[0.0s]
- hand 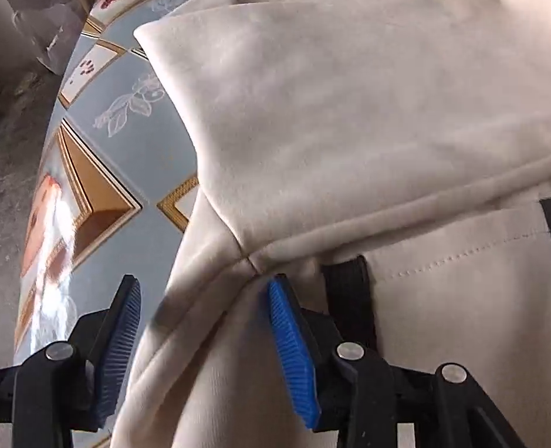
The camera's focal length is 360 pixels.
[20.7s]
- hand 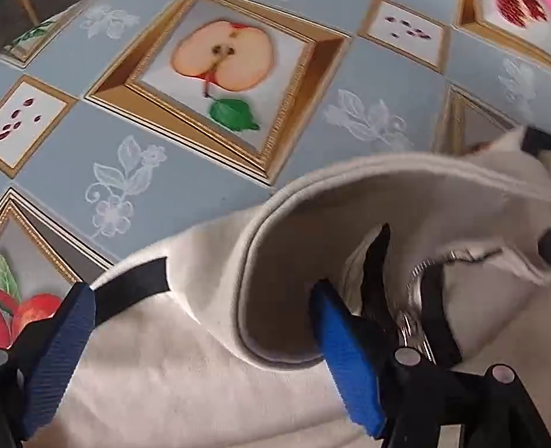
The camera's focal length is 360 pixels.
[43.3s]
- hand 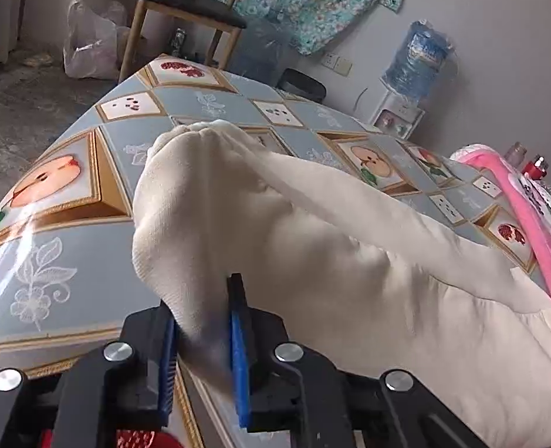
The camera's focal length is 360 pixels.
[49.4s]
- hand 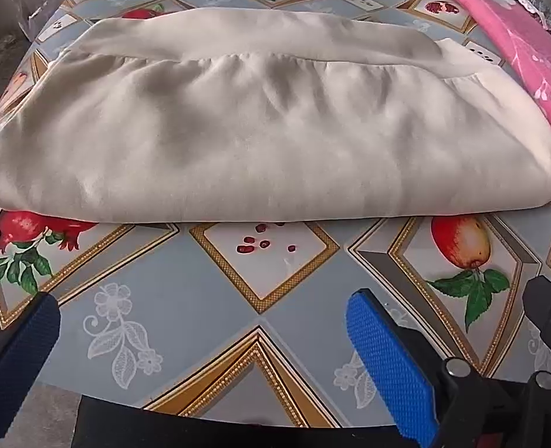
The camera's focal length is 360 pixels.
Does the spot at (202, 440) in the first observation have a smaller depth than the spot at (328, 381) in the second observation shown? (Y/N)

Y

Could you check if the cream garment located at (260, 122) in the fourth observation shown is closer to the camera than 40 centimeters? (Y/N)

Y

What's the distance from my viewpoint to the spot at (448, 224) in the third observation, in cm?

47.7 centimeters

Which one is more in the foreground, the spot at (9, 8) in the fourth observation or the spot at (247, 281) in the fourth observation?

The spot at (247, 281) in the fourth observation

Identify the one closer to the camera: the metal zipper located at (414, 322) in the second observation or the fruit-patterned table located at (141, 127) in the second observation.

The metal zipper

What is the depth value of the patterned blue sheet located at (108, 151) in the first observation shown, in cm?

18.7 centimeters

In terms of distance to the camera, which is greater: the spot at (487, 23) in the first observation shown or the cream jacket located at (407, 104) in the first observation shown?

The spot at (487, 23) in the first observation shown

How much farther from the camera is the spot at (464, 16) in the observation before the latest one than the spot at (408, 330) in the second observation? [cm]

144.1 centimeters

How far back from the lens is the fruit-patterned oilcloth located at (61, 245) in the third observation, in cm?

18.7 centimeters

